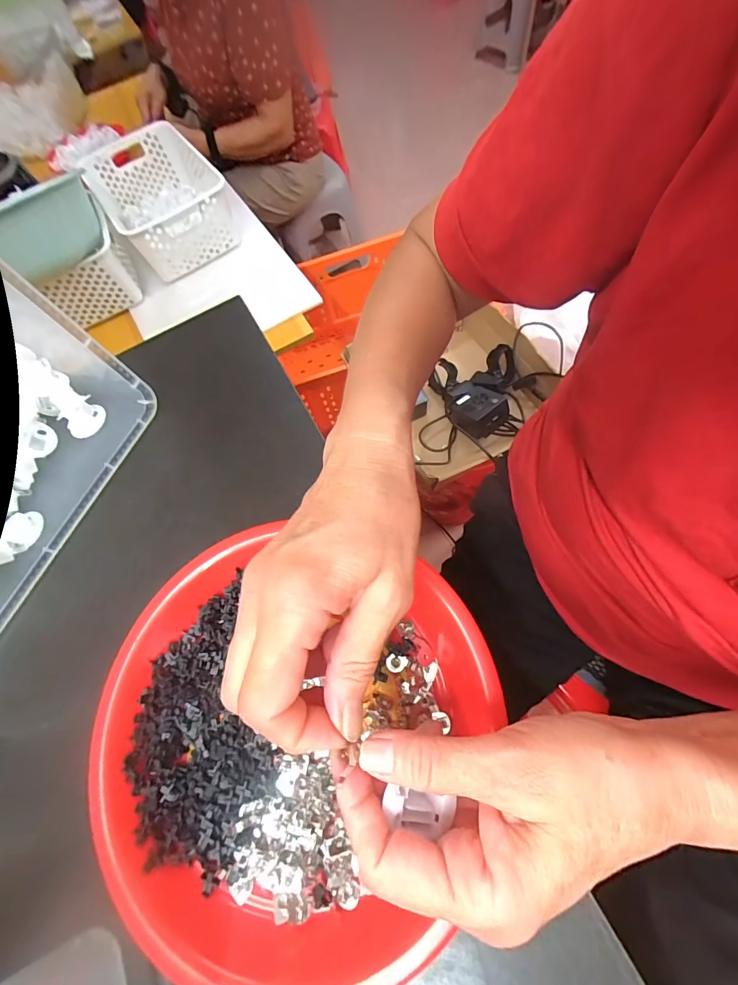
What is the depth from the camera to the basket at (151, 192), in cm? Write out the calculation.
Edges: (123, 136), (206, 266)
Real size across the view ≈ 31.3 cm
Apparent size = √((206 − 123)² + (266 − 136)²) = 154 px
Focal length ≈ 390 px
Distance = focal length × real size ÷ apparent size = 390 × 31.3 ÷ 154 = 79.3 cm
